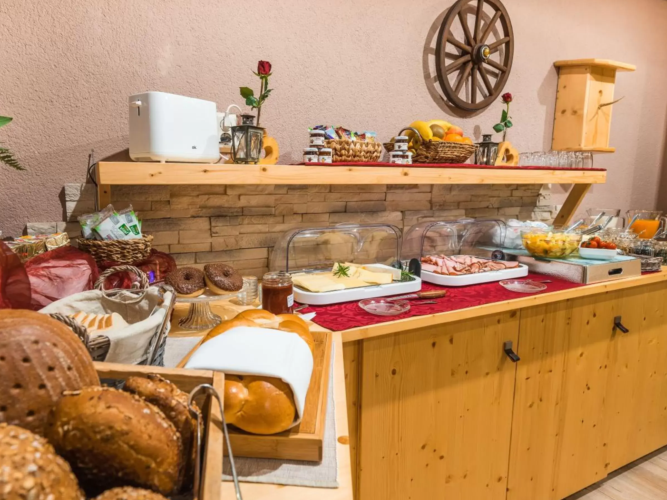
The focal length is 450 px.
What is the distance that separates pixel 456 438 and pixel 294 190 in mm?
1116

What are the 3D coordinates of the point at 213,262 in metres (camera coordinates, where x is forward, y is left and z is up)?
(1.76, 0.47, -0.05)

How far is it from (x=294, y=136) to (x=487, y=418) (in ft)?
4.35

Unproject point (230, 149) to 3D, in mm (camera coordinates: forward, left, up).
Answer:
(1520, 354, 345)

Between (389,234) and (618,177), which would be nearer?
(389,234)

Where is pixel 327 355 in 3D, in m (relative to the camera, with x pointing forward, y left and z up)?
(1.02, 0.01, -0.24)

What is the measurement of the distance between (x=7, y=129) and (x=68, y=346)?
4.17ft

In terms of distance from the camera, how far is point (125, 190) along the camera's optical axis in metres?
1.53

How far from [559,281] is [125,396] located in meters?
1.90

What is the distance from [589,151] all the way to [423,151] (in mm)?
1345

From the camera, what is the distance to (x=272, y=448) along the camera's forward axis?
0.71 metres

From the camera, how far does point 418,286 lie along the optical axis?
1722mm

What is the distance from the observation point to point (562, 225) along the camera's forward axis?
2.77 m

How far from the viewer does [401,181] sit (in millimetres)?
1712

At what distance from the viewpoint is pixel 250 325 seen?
2.98 ft

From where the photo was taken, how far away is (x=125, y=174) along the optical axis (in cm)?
121

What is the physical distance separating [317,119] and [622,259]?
1.47 meters

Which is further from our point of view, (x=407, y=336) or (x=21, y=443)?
(x=407, y=336)

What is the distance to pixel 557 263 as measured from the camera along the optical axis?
6.54 feet

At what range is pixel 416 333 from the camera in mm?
1458

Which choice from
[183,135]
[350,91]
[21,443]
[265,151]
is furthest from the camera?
[350,91]

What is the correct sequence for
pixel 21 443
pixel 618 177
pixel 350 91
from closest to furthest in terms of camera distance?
1. pixel 21 443
2. pixel 350 91
3. pixel 618 177

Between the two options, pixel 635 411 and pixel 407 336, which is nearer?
pixel 407 336
